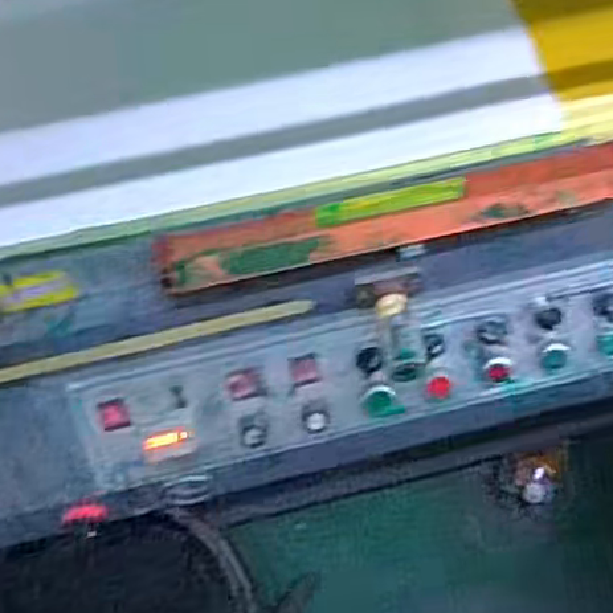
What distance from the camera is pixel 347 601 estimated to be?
1.39 metres

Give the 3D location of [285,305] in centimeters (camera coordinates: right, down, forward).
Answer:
(-1.7, -0.3, 75.2)

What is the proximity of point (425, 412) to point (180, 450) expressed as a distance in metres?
0.24

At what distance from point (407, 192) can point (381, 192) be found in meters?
0.02

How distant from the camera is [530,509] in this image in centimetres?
136.3

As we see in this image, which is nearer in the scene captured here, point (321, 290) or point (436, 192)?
point (436, 192)

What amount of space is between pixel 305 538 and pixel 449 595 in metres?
0.25

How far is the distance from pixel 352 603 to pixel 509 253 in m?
0.83

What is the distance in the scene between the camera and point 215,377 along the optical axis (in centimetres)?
80.2

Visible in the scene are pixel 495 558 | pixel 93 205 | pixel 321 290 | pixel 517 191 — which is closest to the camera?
pixel 517 191

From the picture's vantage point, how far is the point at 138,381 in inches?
31.83

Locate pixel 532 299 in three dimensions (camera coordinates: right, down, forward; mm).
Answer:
(217, -5, 763)

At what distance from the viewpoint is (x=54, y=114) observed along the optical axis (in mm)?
801

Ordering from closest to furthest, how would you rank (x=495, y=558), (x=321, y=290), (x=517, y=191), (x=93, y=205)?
(x=517, y=191), (x=321, y=290), (x=93, y=205), (x=495, y=558)

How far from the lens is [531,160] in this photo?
664mm

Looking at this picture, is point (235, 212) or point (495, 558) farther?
point (495, 558)

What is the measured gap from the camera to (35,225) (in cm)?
78.0

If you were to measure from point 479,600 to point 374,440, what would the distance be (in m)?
0.65

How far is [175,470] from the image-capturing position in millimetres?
843

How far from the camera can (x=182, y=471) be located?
2.774 ft

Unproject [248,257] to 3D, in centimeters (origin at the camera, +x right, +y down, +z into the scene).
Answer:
(-4.5, -4.1, 66.9)

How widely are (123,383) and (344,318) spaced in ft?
0.70

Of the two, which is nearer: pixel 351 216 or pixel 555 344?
pixel 351 216
